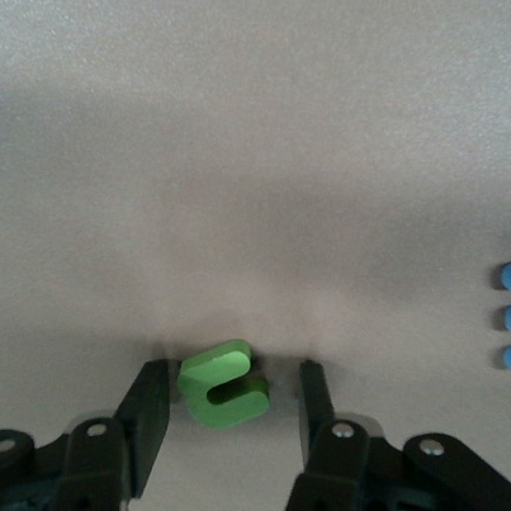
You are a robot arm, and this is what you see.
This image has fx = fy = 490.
How wide does the hand have to open to take the small green letter at pixel (222, 383), in centimetres? Format: JSON Answer: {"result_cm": 2.3}
What's the range from the camera to the small green letter at pixel (222, 383), in centimetres? Format: JSON Answer: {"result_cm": 15.5}
